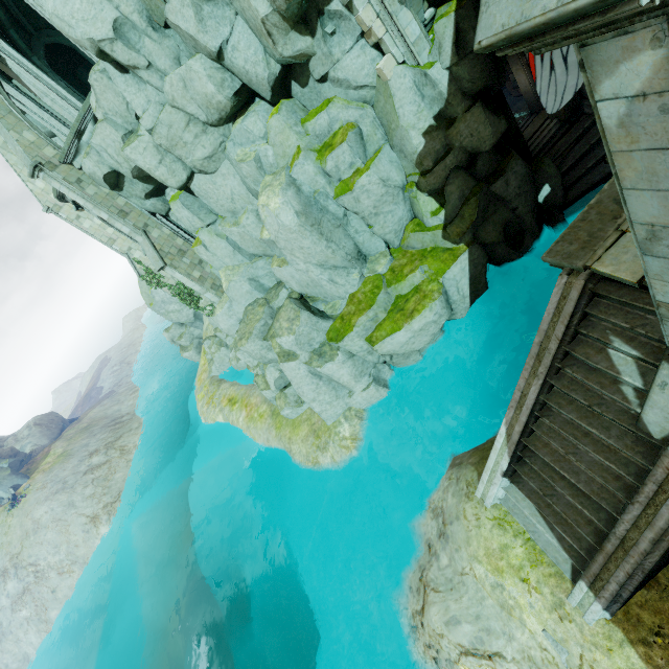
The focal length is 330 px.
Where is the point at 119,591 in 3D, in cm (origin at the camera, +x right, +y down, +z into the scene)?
(-1746, 2086, 2719)

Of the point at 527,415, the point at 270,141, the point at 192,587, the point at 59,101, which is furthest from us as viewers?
the point at 192,587

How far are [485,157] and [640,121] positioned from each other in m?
11.0

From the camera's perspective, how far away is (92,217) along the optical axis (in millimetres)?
22031

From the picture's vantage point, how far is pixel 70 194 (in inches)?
641

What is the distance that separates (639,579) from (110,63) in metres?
20.1

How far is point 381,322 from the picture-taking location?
13422mm

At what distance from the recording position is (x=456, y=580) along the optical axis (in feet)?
29.3

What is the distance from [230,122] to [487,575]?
55.5 ft

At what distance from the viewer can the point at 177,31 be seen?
1077 cm

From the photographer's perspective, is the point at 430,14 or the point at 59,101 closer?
the point at 430,14

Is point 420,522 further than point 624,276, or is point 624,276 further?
point 420,522

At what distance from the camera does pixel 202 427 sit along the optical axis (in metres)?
27.8

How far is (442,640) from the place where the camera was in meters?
8.48

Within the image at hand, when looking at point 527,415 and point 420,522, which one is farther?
point 420,522

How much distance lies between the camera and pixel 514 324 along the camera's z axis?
41.5ft

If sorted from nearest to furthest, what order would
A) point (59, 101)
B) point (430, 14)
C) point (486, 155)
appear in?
point (430, 14)
point (486, 155)
point (59, 101)

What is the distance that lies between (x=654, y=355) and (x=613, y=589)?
414 cm

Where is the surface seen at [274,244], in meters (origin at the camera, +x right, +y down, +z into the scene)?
(-2.58, -3.88, 14.37)

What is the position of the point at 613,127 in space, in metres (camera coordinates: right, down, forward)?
(1.97, -1.47, 2.37)

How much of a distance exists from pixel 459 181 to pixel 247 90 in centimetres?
843

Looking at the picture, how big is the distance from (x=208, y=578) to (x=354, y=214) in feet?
78.6

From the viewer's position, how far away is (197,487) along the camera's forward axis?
2389 cm
